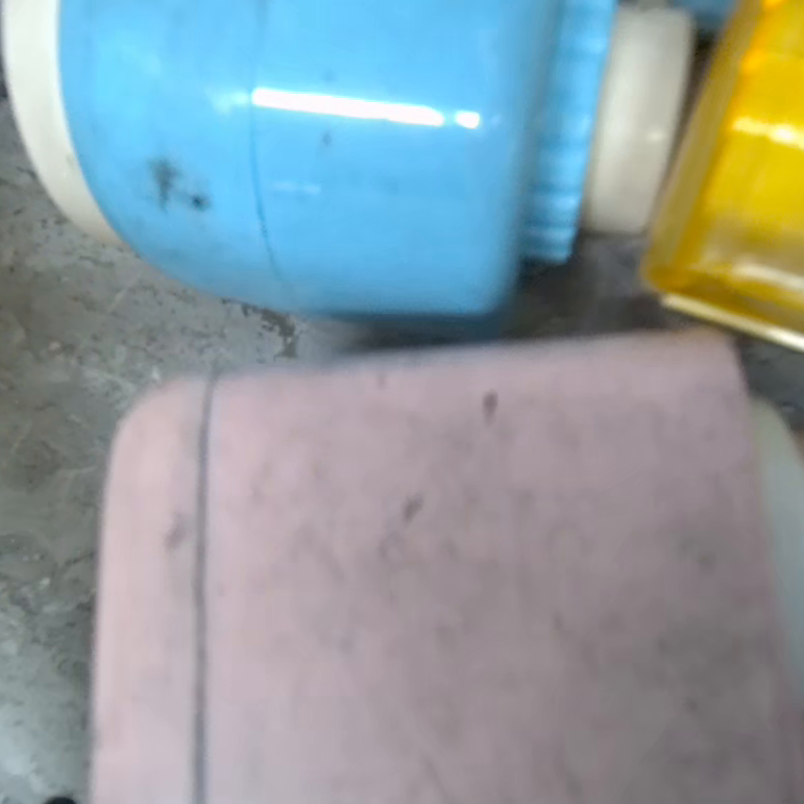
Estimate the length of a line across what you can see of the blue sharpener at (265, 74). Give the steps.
Physical size ≈ 7.7 cm
Edge pixels: (6, 74), (687, 74)
Size in pixels = 687 − 6 = 681 px
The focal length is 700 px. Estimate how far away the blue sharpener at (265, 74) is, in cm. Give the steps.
Depth = focal length × physical size ÷ size in pixels = 700 × 7.7 ÷ 681 = 7.9 cm
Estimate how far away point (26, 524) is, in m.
0.124
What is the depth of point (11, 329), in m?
0.130
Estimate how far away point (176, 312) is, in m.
0.126
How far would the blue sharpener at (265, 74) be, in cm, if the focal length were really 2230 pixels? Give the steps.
Depth = focal length × physical size ÷ size in pixels = 2230 × 7.7 ÷ 681 = 25.2 cm
